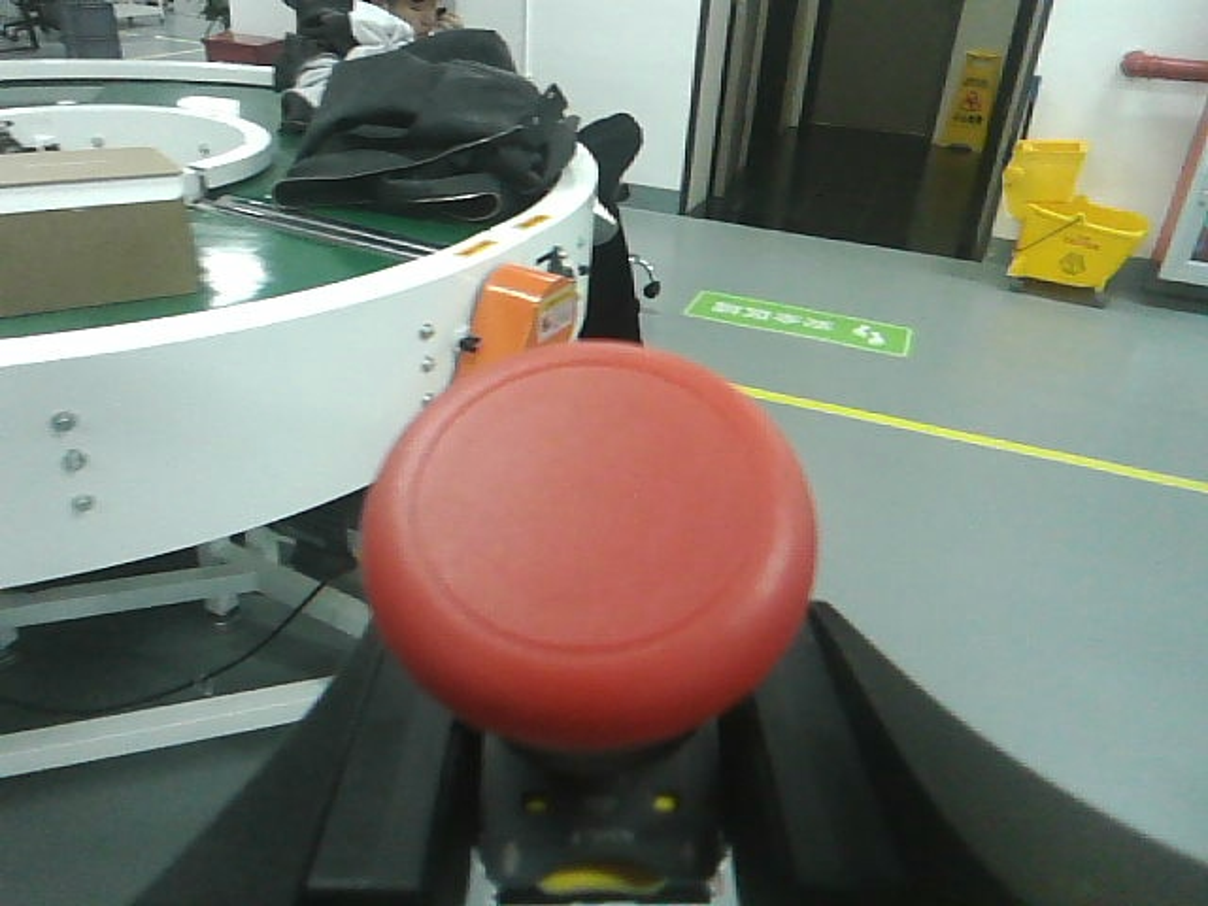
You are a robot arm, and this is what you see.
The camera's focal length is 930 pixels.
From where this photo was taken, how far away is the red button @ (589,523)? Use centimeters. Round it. 8
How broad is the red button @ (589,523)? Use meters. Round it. 0.04
